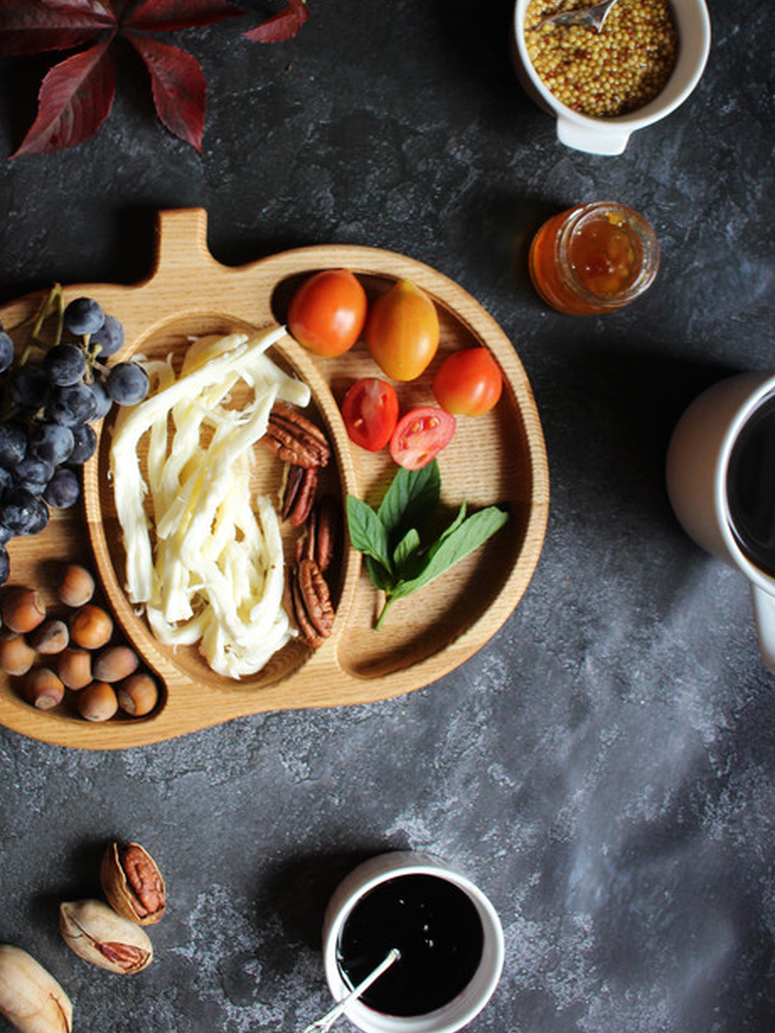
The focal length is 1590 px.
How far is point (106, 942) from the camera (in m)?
0.586
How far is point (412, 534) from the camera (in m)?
0.582
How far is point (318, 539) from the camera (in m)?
0.589
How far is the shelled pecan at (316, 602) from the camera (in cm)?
58.2
